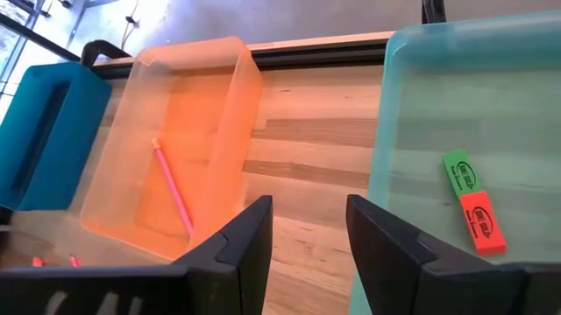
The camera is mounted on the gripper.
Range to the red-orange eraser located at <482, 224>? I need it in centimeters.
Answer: 23.0 cm
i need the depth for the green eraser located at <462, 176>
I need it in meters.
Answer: 0.246 m
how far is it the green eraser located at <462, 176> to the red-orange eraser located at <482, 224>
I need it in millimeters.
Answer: 42 mm
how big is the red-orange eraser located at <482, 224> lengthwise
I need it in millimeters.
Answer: 49 mm
